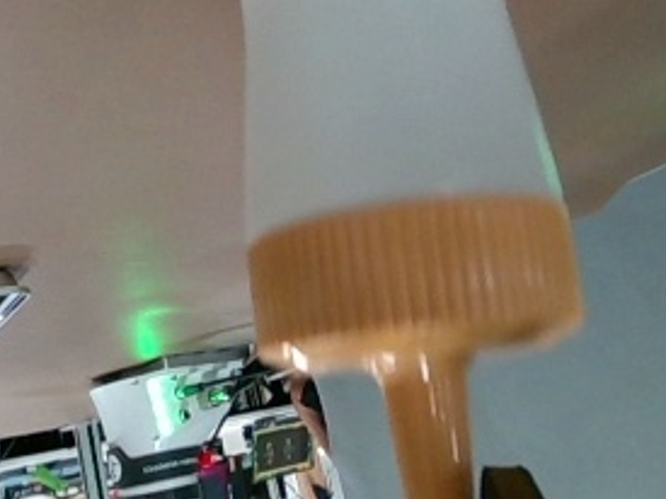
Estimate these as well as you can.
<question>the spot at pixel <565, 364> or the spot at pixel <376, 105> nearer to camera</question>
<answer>spot at pixel <376, 105></answer>
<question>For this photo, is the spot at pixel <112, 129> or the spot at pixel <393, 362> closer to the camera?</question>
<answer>spot at pixel <393, 362></answer>
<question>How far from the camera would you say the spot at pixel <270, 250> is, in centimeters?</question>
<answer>15.2</answer>
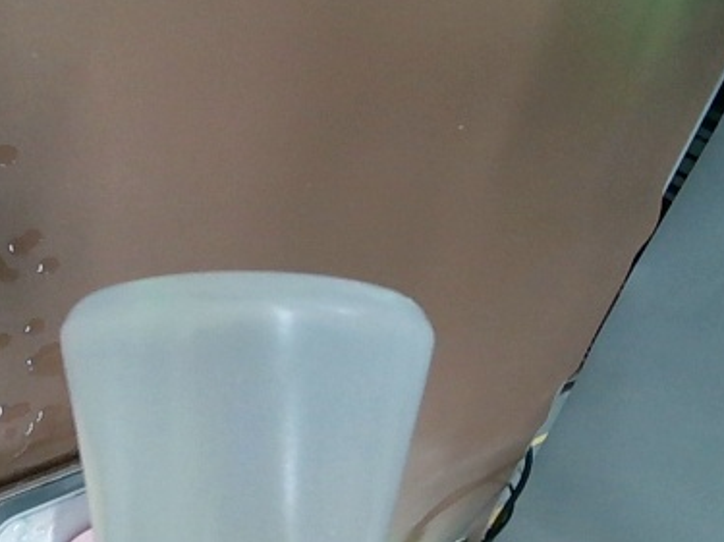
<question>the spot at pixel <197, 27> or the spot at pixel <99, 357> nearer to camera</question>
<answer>spot at pixel <99, 357></answer>
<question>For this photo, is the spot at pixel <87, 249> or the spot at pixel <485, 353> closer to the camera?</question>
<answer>spot at pixel <87, 249></answer>
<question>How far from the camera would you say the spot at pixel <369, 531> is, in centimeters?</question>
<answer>12.1</answer>
